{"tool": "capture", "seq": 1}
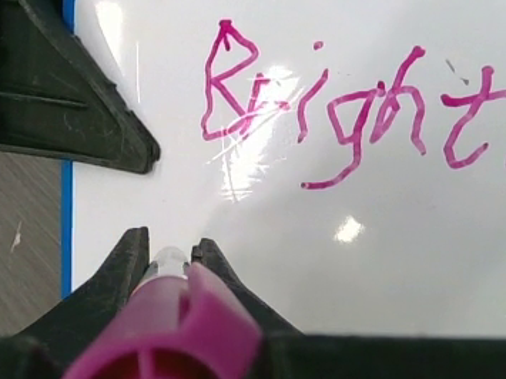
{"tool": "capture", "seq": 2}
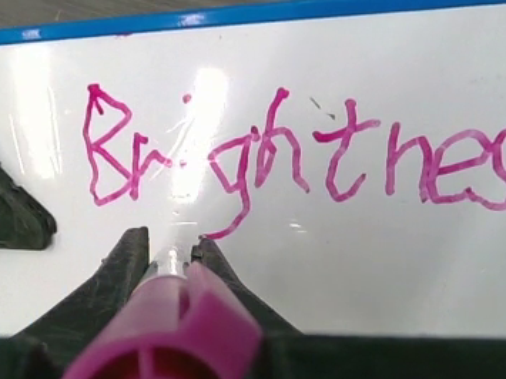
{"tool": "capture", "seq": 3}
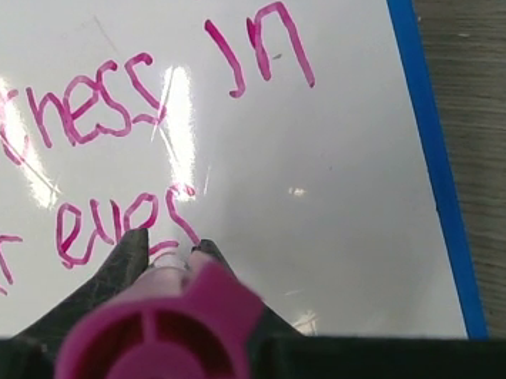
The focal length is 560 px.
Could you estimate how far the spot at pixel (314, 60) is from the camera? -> 16.1cm
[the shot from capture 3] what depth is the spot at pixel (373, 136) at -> 16.6cm
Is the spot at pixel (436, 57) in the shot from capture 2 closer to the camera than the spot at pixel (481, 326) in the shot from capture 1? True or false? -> True
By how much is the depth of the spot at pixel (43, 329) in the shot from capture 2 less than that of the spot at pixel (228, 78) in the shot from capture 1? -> 12.9cm
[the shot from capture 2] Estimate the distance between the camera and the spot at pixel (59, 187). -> 20.8cm
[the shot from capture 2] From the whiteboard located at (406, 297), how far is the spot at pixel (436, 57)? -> 7.4cm
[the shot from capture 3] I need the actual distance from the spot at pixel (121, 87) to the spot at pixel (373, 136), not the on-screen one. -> 7.9cm
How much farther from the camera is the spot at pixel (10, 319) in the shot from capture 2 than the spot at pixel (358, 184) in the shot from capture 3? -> 5.8cm
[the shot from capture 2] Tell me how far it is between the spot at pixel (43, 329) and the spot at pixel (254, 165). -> 11.5cm
